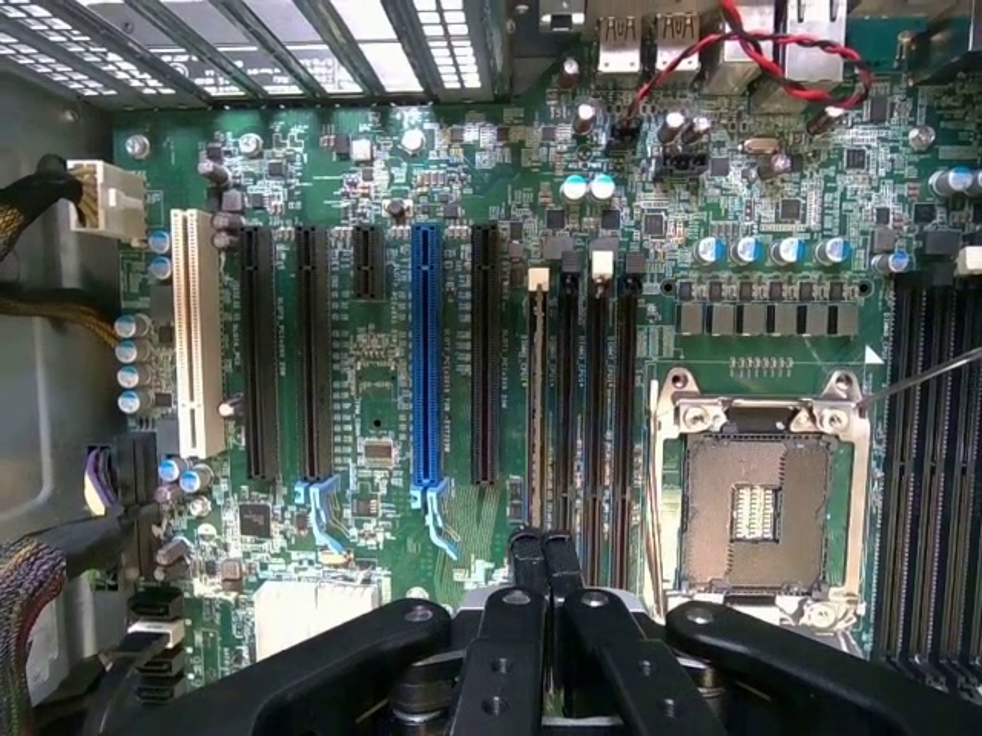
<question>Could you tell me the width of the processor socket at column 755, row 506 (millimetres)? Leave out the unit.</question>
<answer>48</answer>
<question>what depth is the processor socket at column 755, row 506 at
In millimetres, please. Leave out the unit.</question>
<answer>212</answer>
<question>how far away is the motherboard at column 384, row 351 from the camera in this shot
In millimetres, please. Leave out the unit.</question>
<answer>217</answer>
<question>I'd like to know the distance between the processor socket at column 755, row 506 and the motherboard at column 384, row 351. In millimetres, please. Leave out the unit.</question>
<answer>143</answer>
